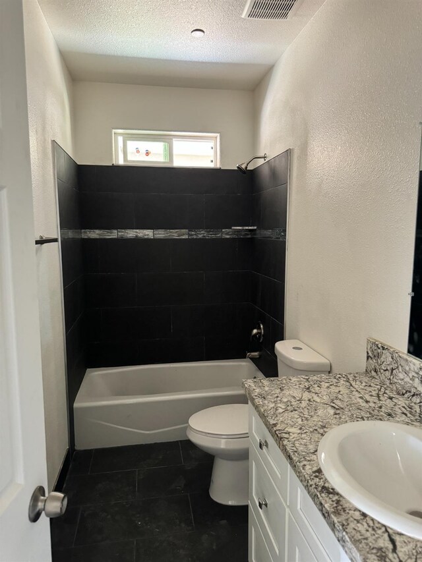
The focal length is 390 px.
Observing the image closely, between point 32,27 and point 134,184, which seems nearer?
point 32,27

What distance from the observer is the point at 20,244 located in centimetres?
74

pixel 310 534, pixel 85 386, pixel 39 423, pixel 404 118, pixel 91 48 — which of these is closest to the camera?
pixel 39 423

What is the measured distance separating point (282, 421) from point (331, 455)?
0.24m

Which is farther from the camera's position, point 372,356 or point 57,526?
point 57,526

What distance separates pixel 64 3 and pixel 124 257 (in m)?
1.78

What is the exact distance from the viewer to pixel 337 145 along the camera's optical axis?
190 cm

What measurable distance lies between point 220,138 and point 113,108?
912mm

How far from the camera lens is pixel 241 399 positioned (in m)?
2.91

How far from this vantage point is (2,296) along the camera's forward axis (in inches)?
26.7

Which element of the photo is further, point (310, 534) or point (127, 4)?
point (127, 4)

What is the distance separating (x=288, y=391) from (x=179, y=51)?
90.5 inches

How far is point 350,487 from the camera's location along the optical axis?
91cm

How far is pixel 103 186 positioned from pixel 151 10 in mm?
1409

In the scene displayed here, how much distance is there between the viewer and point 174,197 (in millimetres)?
3281

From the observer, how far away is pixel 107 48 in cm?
253

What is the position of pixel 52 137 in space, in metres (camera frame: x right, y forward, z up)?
(-0.95, 2.31, 0.86)

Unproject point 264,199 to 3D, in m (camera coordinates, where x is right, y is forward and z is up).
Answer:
(0.42, 3.03, 0.64)

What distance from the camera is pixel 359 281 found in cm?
174

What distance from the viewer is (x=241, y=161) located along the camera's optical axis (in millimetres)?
3375

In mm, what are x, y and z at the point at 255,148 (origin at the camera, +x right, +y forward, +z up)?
(380, 3303, 1133)

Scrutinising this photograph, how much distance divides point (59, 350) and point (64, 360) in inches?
5.7

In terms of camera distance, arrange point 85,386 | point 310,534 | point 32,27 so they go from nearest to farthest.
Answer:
point 310,534
point 32,27
point 85,386
